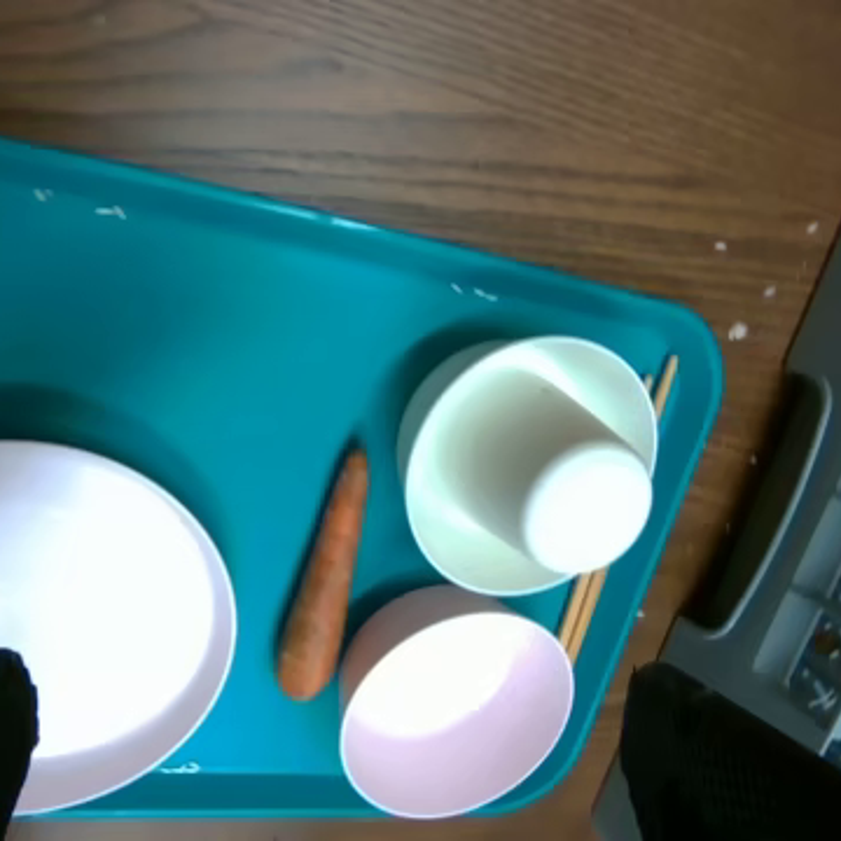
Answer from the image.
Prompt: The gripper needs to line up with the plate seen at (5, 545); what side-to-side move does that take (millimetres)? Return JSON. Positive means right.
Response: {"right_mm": -138}

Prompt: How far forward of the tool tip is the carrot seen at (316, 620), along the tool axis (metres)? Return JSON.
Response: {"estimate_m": 0.206}

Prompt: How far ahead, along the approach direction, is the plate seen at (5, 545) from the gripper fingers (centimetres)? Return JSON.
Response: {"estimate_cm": 19.4}

